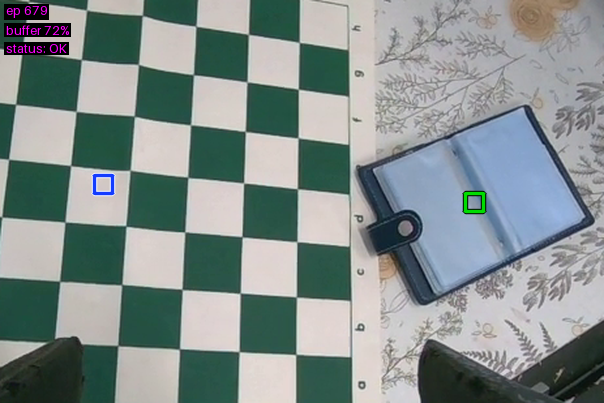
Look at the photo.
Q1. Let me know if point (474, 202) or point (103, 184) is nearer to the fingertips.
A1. Point (103, 184)

